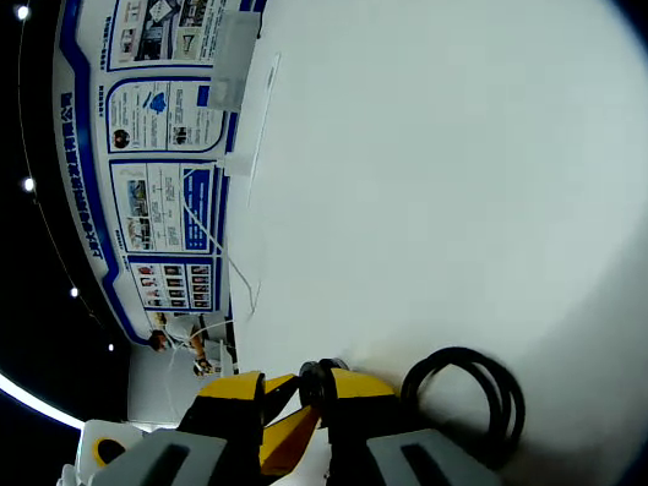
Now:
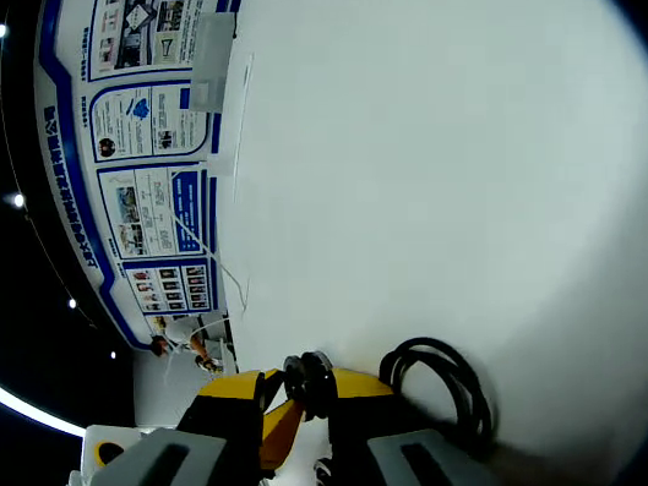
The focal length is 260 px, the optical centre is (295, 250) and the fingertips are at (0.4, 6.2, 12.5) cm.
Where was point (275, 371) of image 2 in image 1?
[291, 376]
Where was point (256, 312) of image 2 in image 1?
[266, 315]
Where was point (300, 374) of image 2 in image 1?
[318, 380]
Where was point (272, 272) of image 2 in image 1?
[289, 274]
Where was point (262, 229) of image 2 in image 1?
[281, 230]
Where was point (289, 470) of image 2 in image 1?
[298, 477]
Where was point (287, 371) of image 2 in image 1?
[303, 376]
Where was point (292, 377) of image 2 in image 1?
[309, 383]
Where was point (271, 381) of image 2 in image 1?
[285, 386]
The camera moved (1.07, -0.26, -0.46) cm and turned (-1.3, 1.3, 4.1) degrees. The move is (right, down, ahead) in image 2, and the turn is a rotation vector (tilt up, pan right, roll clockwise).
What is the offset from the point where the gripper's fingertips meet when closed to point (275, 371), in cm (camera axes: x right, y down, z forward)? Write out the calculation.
In image 1: (291, 376)
Lens distortion: too large to triangulate
Depth by eye ≈ 14.0 cm
Right of the camera ≈ -1.2 cm
Down from the camera ≈ 7.1 cm
Offset = (right, down, depth) - fingertips = (-1.2, 7.1, 14.0) - (0.4, 6.2, 12.5) = (-1.6, 0.9, 1.5) cm
If I closed now, would that point be between the fingertips? maybe
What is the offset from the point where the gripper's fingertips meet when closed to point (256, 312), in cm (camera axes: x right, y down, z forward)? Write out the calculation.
In image 1: (266, 315)
Lens distortion: small
Corrected for the turn = (266, 315) rotated by (1.3, -1.3, -4.1) degrees = (265, 311)
Disparity in x = 265 - 256 = 9 px, too small to triangulate
Depth by eye ≈ 33.4 cm
Right of the camera ≈ -5.1 cm
Down from the camera ≈ 8.2 cm
Offset = (right, down, depth) - fingertips = (-5.1, 8.2, 33.4) - (0.4, 6.2, 12.5) = (-5.5, 2.0, 20.9) cm
If I closed now, would that point be between the fingertips? no
